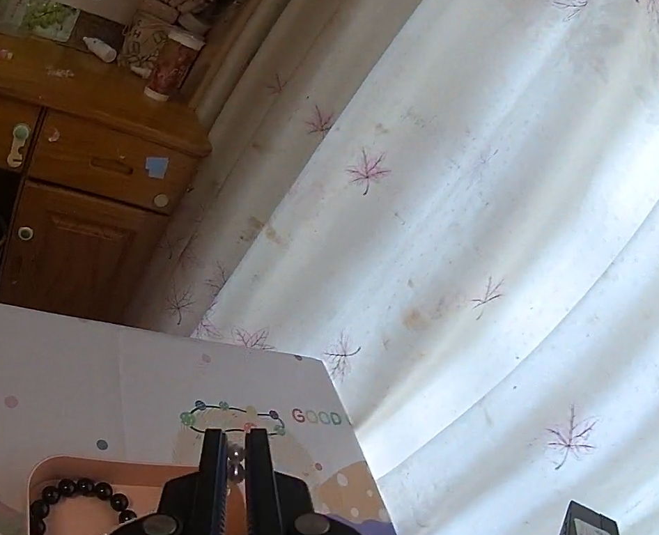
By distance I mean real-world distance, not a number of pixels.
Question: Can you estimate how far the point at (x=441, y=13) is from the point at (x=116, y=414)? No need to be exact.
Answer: 63 cm

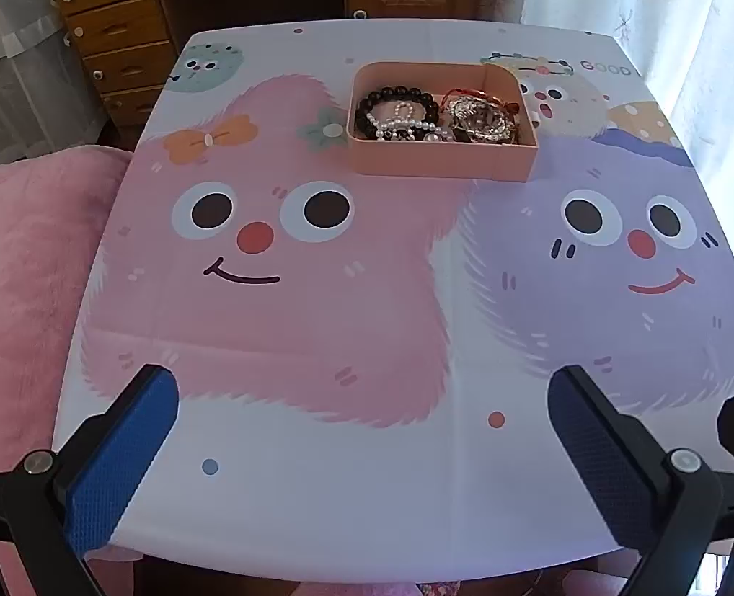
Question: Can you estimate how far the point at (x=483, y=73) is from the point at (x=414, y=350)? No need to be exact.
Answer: 31 cm

